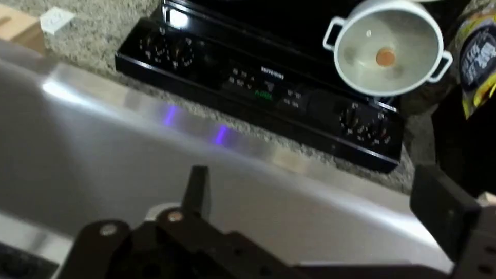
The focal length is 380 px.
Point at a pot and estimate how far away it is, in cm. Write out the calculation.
Location: (387, 47)
Edge pixels: (361, 2), (410, 90)
Apparent size = √((410 − 361)² + (90 − 2)²) = 101 px
Actual size ≈ 25.4 cm
Distance from the camera = focal length × actual size ÷ apparent size = 380 × 25.4 ÷ 101 = 95.6 cm
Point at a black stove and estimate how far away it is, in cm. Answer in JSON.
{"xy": [225, 47], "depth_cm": 104.8}
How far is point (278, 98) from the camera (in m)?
1.005
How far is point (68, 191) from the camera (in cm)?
33.7
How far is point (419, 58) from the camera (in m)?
0.947
